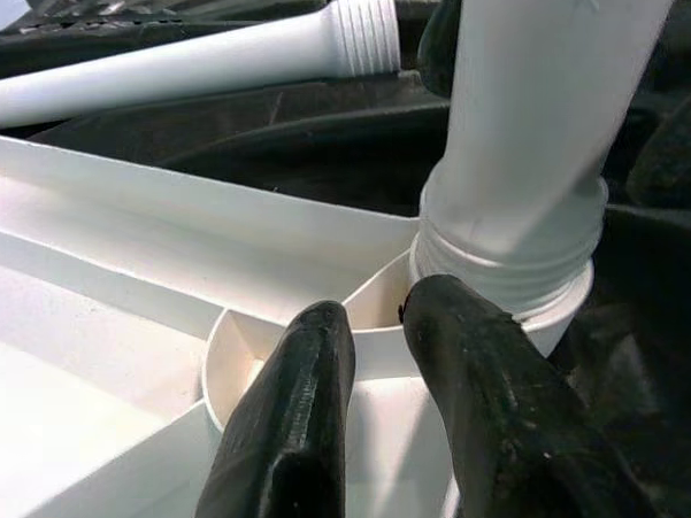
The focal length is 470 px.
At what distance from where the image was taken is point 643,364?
17.8cm

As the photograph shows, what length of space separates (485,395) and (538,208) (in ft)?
0.192

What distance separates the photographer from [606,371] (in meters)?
0.177

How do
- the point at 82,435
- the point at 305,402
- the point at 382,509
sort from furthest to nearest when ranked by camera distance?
the point at 82,435
the point at 382,509
the point at 305,402

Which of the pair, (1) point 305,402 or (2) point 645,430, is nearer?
(1) point 305,402

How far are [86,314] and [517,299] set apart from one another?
0.195 meters

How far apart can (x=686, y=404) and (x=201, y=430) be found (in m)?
0.167

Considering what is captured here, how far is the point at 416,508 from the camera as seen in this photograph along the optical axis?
0.132 metres

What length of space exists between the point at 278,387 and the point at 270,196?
0.150 m

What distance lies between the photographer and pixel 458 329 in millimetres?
76

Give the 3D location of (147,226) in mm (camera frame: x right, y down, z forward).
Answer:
(-108, -18, 255)

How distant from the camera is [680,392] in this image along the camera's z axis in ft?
0.561

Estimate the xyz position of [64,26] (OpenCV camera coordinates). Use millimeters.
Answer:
(-262, -217, 436)

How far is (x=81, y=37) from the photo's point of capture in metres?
0.392

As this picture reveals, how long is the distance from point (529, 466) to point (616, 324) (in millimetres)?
159

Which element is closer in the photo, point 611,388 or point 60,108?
point 611,388

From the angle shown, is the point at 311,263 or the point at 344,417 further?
the point at 311,263

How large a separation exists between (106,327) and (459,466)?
193 millimetres

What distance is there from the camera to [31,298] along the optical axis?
0.234 meters

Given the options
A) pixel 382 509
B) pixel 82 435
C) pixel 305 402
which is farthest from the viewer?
pixel 82 435

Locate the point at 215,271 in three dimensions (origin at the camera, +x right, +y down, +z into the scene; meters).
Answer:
(-0.061, 0.006, 0.220)

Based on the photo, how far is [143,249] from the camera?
242 millimetres

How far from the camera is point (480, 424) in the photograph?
0.207ft
